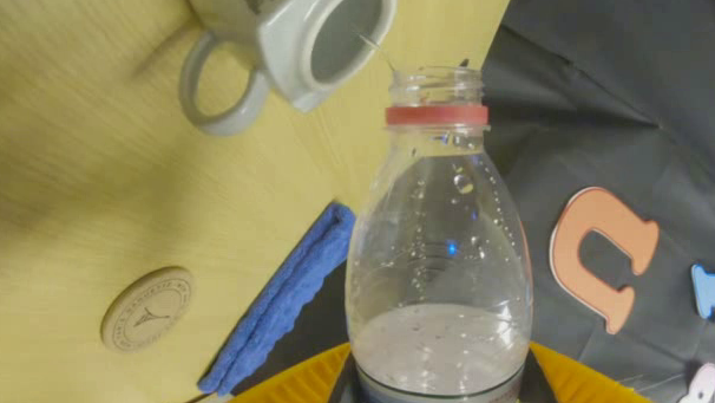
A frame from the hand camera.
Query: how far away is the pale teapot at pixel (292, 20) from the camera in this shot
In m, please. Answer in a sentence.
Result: The estimated depth of the pale teapot at pixel (292, 20) from the camera is 0.088 m.
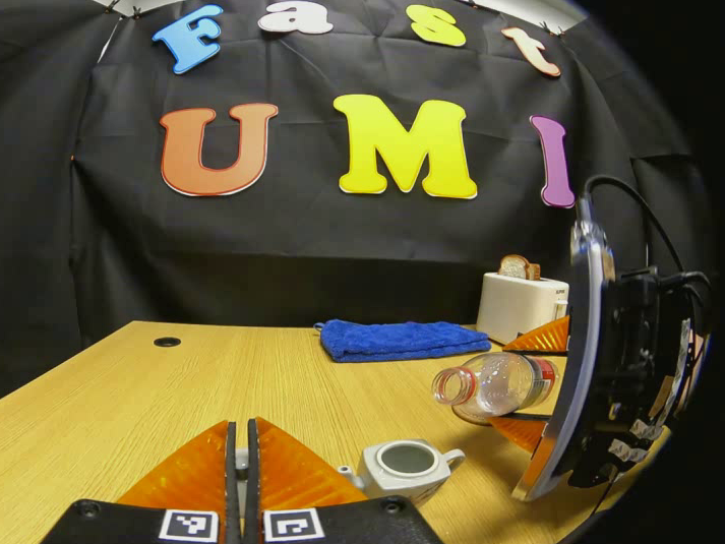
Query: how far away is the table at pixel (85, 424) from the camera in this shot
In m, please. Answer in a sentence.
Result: The estimated depth of the table at pixel (85, 424) from the camera is 0.204 m.
